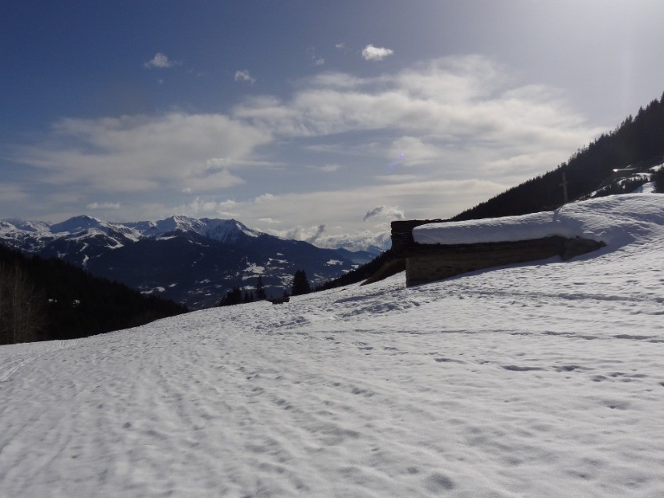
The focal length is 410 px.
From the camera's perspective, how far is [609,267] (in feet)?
55.9

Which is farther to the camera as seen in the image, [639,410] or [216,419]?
[216,419]

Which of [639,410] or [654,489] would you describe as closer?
[654,489]

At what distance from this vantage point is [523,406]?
237 inches

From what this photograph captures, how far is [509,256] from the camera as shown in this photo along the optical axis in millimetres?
22558

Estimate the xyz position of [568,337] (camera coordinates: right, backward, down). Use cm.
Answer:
(564, -968, 213)

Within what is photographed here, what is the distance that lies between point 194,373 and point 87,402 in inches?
111

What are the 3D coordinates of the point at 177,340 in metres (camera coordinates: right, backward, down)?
(-7.76, -20.10, 4.64)

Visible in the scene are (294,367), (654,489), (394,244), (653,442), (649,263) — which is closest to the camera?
(654,489)

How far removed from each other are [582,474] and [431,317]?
10.7 meters

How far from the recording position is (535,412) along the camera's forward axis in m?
5.73

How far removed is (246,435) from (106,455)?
2339 millimetres

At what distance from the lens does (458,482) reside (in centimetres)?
428

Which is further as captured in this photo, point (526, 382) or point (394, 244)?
point (394, 244)

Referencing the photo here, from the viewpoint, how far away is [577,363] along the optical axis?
7.65 metres

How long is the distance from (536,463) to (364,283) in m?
34.1

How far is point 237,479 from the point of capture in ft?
17.3

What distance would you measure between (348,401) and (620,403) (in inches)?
169

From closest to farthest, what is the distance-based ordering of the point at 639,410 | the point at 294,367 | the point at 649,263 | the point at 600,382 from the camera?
1. the point at 639,410
2. the point at 600,382
3. the point at 294,367
4. the point at 649,263

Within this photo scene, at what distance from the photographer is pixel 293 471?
523 centimetres

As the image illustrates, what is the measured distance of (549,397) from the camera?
243 inches

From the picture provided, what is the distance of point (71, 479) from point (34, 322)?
170 ft

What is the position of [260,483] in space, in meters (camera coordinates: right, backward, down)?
(-0.92, -5.06, 3.02)
